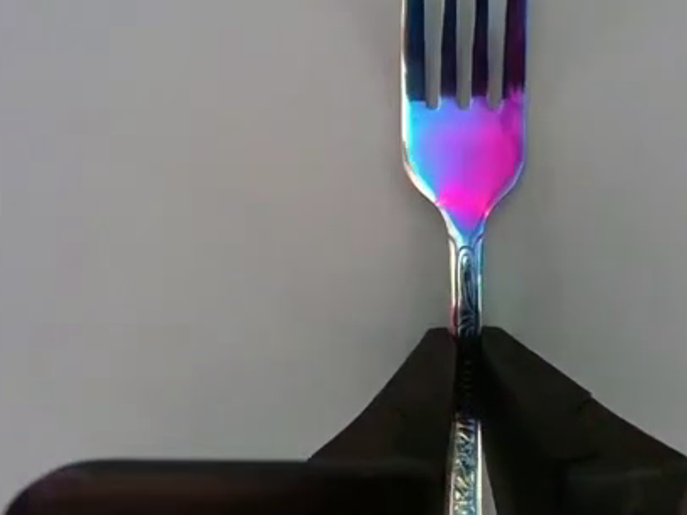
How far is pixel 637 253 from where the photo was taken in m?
0.104

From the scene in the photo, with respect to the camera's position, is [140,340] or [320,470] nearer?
[320,470]

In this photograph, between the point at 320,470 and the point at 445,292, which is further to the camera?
the point at 445,292

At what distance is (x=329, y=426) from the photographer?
0.375ft

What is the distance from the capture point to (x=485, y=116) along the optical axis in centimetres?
10.1

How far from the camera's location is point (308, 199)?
0.114 metres

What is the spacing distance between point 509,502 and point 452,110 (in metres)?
0.068

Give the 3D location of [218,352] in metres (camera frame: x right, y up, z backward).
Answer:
(-0.026, -0.020, -0.118)

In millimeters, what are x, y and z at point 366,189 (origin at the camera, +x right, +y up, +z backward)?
(5, 14, -112)

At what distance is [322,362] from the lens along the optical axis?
114 millimetres

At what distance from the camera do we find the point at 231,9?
0.382 feet

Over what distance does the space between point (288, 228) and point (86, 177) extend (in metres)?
0.045

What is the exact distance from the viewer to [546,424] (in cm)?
6.4

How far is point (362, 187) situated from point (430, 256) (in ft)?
0.065

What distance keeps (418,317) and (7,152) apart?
3.70 inches

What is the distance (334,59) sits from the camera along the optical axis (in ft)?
0.372

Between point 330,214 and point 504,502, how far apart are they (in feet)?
0.206

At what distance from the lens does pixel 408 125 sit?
10.3 cm

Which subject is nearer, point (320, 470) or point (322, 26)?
point (320, 470)

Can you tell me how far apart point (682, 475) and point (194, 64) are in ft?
0.372

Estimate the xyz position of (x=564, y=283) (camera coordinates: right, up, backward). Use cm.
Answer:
(4.5, -0.5, -10.6)
